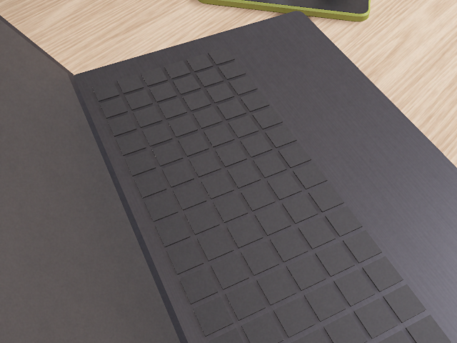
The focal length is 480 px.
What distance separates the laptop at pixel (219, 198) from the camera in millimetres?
297 mm

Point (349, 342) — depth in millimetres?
241 mm

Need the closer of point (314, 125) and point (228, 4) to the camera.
Point (314, 125)

